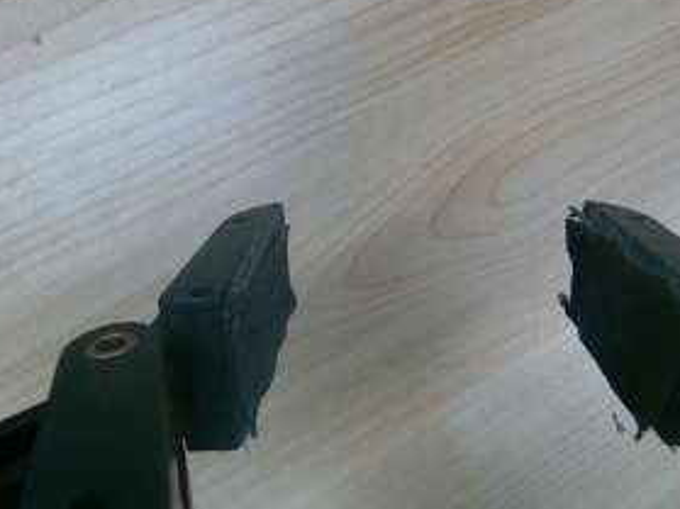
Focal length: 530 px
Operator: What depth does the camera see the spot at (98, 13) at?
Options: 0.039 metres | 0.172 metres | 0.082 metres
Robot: 0.172 metres
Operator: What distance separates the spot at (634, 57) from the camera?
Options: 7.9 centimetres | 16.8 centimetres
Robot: 16.8 centimetres
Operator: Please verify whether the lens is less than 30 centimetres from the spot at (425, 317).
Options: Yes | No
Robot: Yes
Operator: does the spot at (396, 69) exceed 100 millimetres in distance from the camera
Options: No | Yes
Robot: Yes
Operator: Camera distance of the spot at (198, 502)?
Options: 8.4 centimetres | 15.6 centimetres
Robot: 15.6 centimetres
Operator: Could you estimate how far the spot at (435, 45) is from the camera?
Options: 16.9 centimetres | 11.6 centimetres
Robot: 16.9 centimetres
